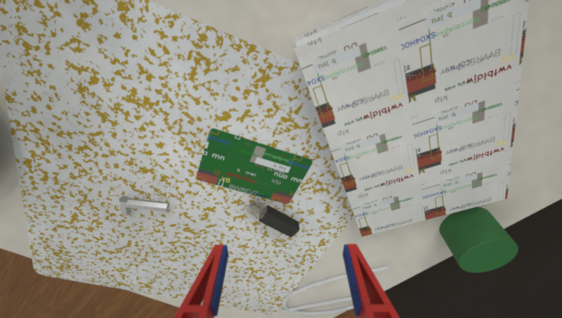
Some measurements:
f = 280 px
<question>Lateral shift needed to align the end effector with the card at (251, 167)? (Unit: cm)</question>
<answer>Left by 2.7cm.</answer>
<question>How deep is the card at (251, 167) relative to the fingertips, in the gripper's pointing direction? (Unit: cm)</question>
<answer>10.8cm.</answer>
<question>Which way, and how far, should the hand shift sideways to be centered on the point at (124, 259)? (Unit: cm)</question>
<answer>Left by 17.1cm.</answer>
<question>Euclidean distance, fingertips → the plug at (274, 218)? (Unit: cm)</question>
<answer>13.0cm.</answer>
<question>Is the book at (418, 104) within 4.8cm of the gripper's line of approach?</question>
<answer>No.</answer>
